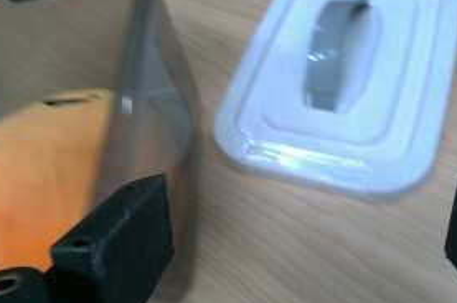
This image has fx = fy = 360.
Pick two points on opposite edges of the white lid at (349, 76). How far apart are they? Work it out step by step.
Physical size ≈ 17.4 cm
Edge pixels: (246, 55), (448, 97)
Apparent size = √((448 - 246)² + (97 - 55)²) = 206 px
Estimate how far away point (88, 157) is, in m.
0.173
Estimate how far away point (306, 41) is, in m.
0.328
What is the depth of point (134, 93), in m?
0.161
